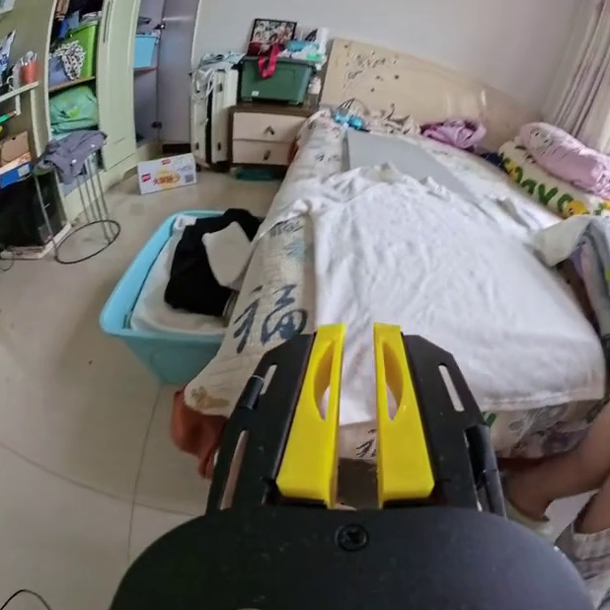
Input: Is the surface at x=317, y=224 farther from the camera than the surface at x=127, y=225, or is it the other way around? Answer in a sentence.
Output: For the surface at x=317, y=224 versus the surface at x=127, y=225, the deeper object is the surface at x=127, y=225.
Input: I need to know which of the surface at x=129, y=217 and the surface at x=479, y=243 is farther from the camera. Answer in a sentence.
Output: Between the surface at x=129, y=217 and the surface at x=479, y=243, the more distant from the lens is the surface at x=129, y=217.
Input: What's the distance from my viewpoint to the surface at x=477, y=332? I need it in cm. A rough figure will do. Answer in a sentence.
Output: The distance from the camera to the surface at x=477, y=332 is 34 cm.
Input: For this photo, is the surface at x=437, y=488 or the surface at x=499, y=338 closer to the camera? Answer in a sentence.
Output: When the surface at x=437, y=488 and the surface at x=499, y=338 are compared by distance to the camera, the closer is the surface at x=437, y=488.
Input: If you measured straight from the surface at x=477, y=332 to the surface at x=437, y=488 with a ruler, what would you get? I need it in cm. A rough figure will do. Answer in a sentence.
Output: The surface at x=477, y=332 and the surface at x=437, y=488 sit about 35 cm from each other.
